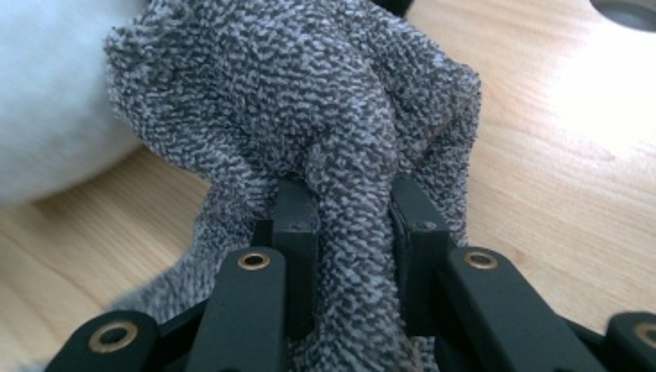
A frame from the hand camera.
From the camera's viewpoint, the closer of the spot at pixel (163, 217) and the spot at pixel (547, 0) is the spot at pixel (163, 217).
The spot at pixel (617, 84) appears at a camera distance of 6.7in.
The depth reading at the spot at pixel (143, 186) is 6.1in.
